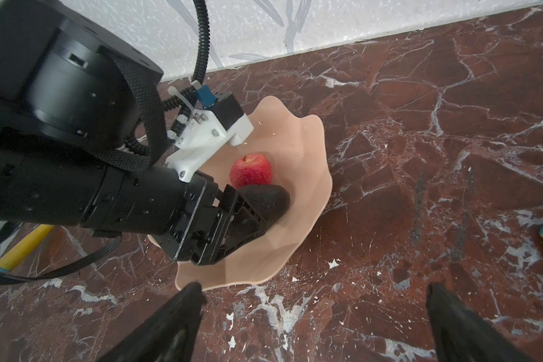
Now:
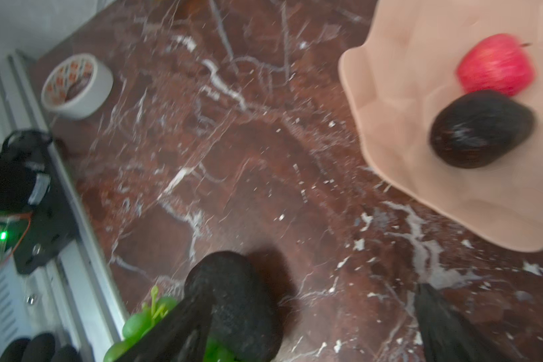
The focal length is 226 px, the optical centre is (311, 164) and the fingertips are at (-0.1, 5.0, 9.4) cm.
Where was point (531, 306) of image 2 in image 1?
[343, 290]
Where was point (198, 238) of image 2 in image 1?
out of view
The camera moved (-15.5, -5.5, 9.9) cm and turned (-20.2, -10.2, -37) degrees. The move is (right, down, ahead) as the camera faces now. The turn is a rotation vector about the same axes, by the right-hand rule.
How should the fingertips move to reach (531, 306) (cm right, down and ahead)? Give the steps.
In image 1: (343, 290)
Lens distortion: small
Corrected for the turn = (343, 290) rotated by (20.2, 10.2, 37) degrees = (325, 211)
Disparity in x = 325 − 531 = -206 px
Pixels from centre = 325 − 311 = 14 px
Depth = (focal length × move right − pixels from centre × move ahead) ÷ disparity = (226 × (-15.5) − 14 × 9.9) ÷ (-206) = (-3503 − 138.6) ÷ (-206) = -3641.6 ÷ (-206) = 17.7 cm
Right of the camera ≈ 17.3 cm
Down from the camera ≈ 10.4 cm
Offset = (right, down, depth) − fingertips = (17.3, 10.4, 17.7) − (-0.1, 5.0, 9.4) = (17.4, 5.4, 8.3) cm
Would the fingertips close on that exact spot? no
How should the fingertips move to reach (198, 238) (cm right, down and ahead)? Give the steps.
In image 1: out of view, so can't triangulate
Estimated depth ≈ 24.8 cm
Right of the camera ≈ -12.4 cm
Down from the camera ≈ 7.6 cm
Offset = (right, down, depth) − fingertips = (-12.4, 7.6, 24.8) − (-0.1, 5.0, 9.4) = (-12.3, 2.6, 15.4) cm
Would the fingertips close on that exact spot? no
